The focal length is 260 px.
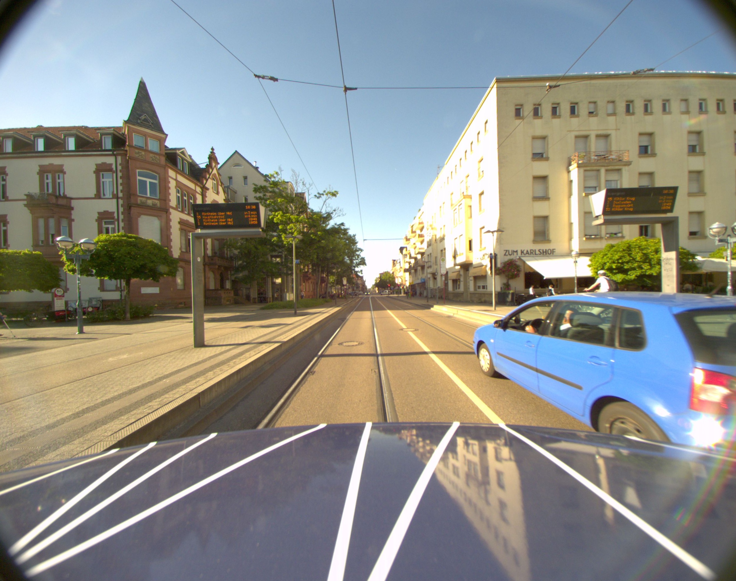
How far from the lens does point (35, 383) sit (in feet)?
15.1

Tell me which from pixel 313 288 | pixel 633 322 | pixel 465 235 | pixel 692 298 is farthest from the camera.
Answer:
pixel 313 288

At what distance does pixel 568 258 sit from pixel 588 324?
22939 millimetres

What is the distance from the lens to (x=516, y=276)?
20041 mm

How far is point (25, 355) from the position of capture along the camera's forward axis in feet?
25.1

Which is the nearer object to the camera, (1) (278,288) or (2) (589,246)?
(2) (589,246)

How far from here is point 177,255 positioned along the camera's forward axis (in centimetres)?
2471

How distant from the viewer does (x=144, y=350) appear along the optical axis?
7208 mm

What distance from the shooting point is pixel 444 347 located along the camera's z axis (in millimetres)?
7336

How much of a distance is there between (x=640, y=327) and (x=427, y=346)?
5588 mm

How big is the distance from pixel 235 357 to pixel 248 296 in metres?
35.4

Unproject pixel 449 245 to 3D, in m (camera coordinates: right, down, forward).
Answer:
(10.74, -6.42, 34.54)

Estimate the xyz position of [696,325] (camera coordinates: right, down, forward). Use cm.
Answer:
(226, 22, 179)

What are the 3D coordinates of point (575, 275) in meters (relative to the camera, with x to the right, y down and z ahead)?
(14.49, -1.28, 18.21)

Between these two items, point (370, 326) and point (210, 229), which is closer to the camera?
point (210, 229)

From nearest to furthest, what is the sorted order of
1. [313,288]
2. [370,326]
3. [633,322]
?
[633,322] → [370,326] → [313,288]

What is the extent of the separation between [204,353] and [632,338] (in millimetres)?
6826

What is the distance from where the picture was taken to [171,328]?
503 inches

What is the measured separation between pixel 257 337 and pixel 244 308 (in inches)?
757

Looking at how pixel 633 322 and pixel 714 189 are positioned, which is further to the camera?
pixel 714 189

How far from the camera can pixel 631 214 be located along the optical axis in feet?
19.5

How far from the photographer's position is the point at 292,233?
2054 cm

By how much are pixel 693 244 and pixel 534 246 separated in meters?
13.0
